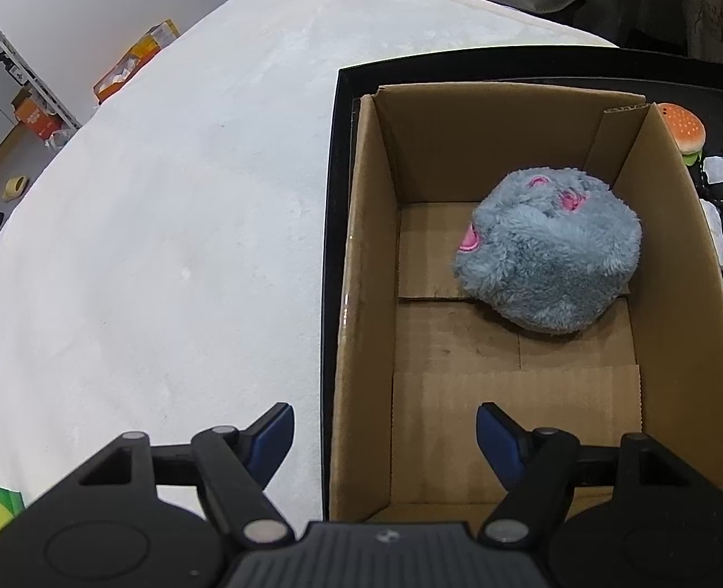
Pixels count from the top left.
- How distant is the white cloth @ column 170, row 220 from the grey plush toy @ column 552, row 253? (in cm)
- Looks like 30.2 cm.
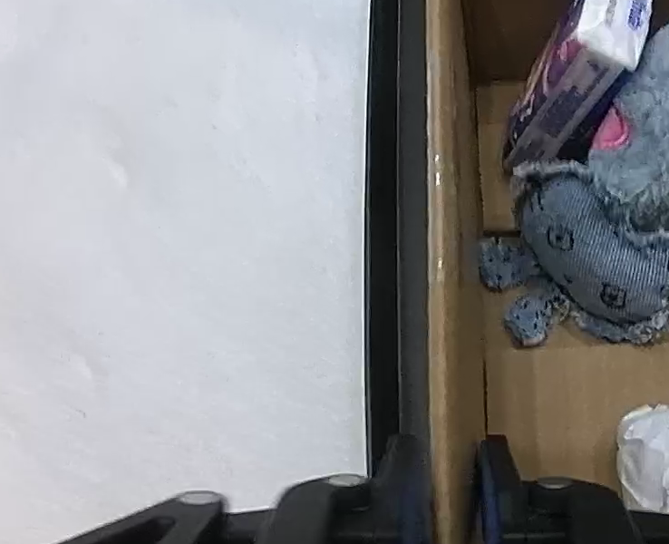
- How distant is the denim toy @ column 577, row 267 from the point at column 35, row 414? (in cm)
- Looks like 22.2 cm.
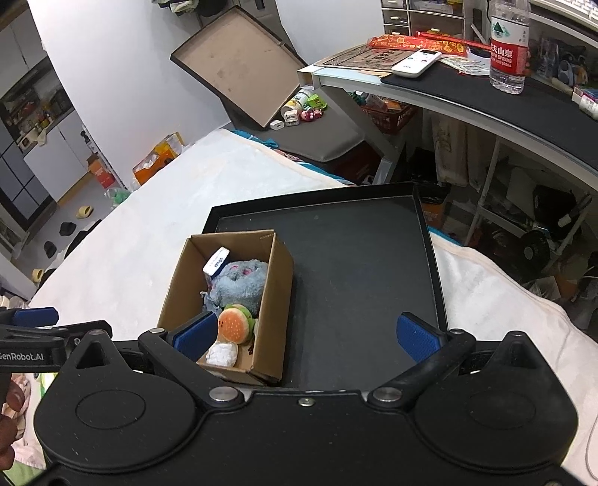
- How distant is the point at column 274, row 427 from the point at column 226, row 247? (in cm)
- Looks like 39.1 cm.
